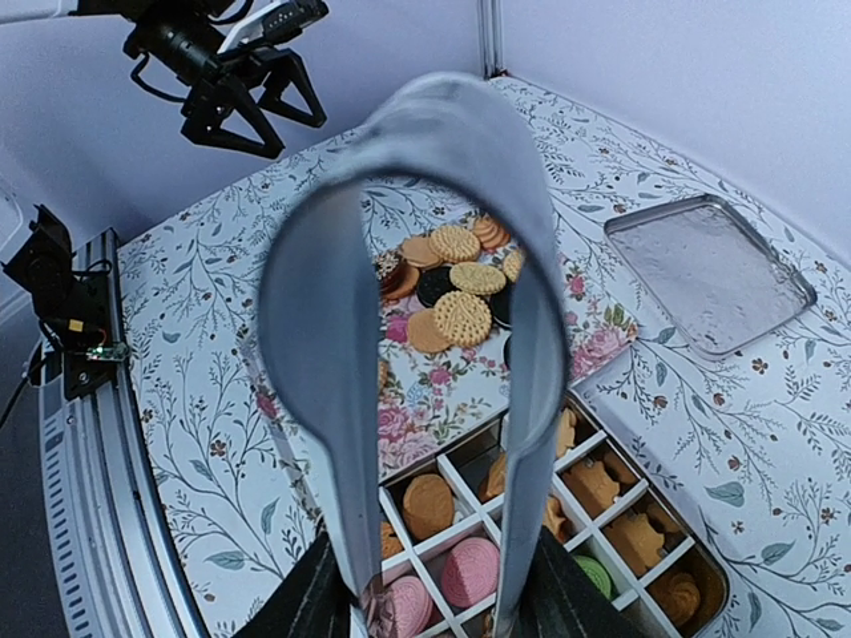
Cropping slivers off the image's upper edge, which object is lost sooner, the pink cookie at (471, 572) or the brown cookie at (423, 338)? Answer: The brown cookie
To get the pink cookie at (471, 572) sharp after focusing on the brown cookie at (423, 338), would the focus have to move closer in? Answer: Yes
